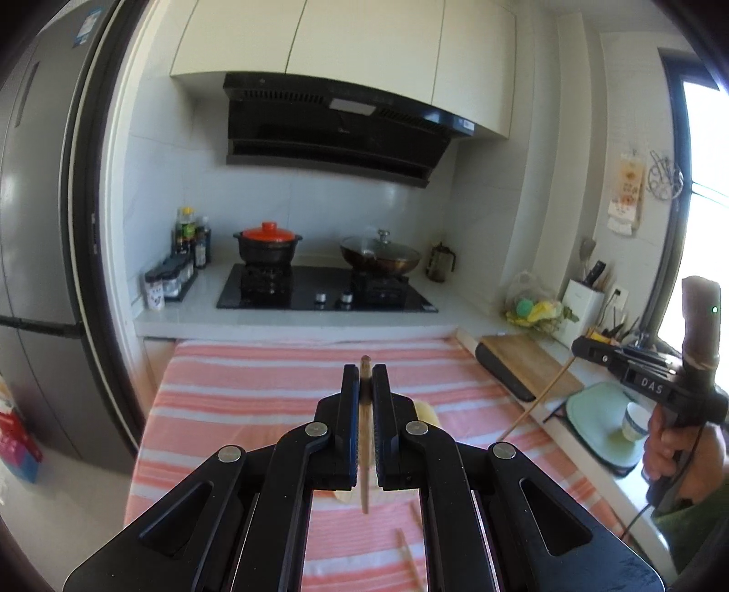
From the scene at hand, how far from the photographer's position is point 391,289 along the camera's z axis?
1053 millimetres

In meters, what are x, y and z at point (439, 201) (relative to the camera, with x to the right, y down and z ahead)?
(0.397, -0.510, 1.342)

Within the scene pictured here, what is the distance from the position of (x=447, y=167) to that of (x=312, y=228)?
74.9 centimetres

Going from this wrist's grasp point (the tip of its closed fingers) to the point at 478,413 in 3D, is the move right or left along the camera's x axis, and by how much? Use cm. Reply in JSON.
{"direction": "right", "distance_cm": 28.0}

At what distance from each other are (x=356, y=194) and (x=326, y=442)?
1.264m

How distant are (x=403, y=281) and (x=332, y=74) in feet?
2.609

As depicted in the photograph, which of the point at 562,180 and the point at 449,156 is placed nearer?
the point at 562,180

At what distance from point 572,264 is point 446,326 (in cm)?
60.5

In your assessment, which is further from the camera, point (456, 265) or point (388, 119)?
point (456, 265)

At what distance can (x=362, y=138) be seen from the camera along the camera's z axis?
3.175ft

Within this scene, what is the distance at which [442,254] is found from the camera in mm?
1315

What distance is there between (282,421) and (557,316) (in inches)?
38.29

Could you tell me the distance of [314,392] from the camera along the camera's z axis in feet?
1.966

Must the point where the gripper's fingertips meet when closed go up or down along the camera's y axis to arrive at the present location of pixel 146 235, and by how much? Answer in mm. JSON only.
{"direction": "up", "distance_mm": 237}

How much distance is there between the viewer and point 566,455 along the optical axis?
457 mm

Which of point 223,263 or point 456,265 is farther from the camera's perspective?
point 456,265

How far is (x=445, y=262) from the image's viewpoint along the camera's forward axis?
1.322 m

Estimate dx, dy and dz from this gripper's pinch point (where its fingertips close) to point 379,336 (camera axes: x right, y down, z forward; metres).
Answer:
(0.052, 0.069, 0.709)

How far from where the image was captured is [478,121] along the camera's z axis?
841mm

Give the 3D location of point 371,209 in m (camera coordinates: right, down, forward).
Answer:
(0.041, -0.430, 1.269)

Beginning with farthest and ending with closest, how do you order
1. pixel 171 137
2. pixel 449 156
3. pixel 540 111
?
pixel 449 156
pixel 540 111
pixel 171 137

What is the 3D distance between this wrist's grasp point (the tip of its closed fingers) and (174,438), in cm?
48.1

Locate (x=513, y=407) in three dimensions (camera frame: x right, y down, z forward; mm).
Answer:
(399, 280, 628)

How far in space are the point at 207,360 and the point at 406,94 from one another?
0.995m

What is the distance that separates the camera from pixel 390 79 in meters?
0.705

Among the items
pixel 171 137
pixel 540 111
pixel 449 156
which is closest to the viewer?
pixel 171 137

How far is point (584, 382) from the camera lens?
66.4cm
